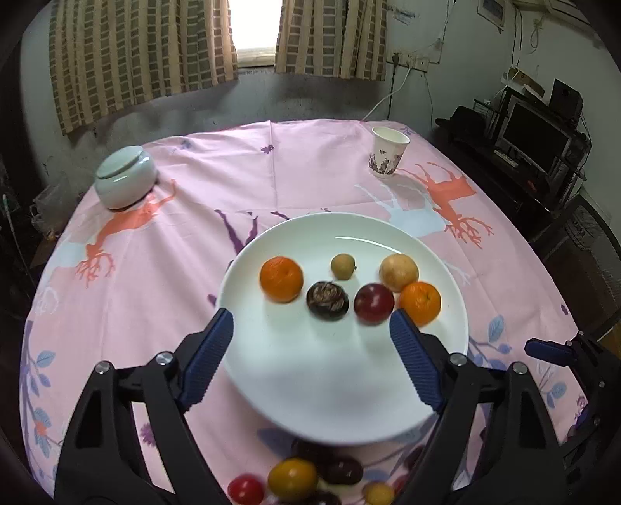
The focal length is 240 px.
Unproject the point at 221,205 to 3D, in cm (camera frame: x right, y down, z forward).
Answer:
(-13.7, -6.4, 34.6)

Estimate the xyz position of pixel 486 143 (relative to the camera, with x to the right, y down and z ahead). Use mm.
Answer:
(879, -513, 868)

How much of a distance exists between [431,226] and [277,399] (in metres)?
0.313

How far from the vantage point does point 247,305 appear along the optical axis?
0.754 ft

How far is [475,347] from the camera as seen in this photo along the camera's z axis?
0.691 ft

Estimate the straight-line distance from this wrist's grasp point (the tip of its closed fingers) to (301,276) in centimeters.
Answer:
10.8

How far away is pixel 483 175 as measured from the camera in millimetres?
832

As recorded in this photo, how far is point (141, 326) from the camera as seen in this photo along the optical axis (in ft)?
0.693

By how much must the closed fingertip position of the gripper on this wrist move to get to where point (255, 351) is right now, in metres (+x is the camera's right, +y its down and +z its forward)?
(-0.050, 0.062, 0.071)

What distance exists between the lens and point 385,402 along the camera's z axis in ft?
0.577

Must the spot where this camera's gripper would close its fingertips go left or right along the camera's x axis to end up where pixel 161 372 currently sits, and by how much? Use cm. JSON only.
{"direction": "left", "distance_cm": 4.9}

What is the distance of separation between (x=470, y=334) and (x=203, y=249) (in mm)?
351

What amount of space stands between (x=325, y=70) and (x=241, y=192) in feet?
2.287

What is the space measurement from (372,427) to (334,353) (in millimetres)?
82

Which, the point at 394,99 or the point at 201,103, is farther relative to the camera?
the point at 394,99

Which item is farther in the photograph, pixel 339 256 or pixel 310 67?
pixel 310 67

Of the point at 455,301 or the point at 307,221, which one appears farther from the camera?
the point at 307,221

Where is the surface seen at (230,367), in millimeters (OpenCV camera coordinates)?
(-65, 98, 169)

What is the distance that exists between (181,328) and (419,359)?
234mm

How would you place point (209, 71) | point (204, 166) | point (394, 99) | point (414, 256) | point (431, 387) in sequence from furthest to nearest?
point (394, 99), point (209, 71), point (204, 166), point (414, 256), point (431, 387)

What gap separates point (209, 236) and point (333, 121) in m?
0.480

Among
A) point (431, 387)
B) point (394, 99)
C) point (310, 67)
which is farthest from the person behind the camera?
point (394, 99)

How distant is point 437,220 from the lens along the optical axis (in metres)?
0.342

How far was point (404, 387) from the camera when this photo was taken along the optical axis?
0.606 ft

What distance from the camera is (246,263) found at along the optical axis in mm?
245

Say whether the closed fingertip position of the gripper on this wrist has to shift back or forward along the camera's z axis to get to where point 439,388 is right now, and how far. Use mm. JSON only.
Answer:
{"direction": "back", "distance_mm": 71}

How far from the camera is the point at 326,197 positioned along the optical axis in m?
0.375
